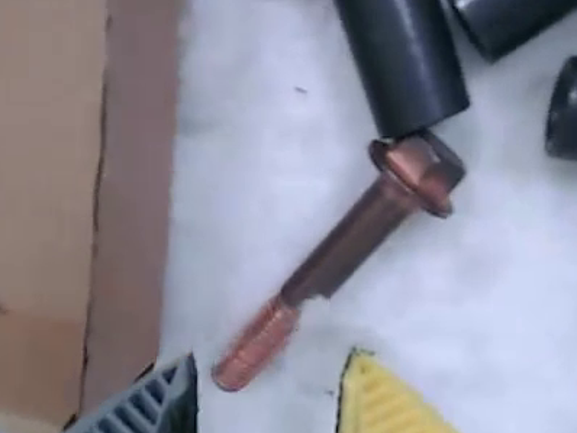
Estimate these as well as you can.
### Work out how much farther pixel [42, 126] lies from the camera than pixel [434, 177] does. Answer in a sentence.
I'd say 3.4 centimeters.

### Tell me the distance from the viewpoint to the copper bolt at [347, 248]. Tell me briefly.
Looks like 14.5 centimeters.

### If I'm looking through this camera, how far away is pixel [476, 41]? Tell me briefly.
12.7 centimeters.

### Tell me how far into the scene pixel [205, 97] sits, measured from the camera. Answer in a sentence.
That's 15.8 centimeters.

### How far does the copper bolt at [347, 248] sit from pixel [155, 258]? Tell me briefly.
About 4.9 centimeters, straight-line.

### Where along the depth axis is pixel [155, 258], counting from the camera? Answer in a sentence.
The depth is 16.1 centimeters.

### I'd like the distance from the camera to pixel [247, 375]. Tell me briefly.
About 16.2 centimeters from the camera.

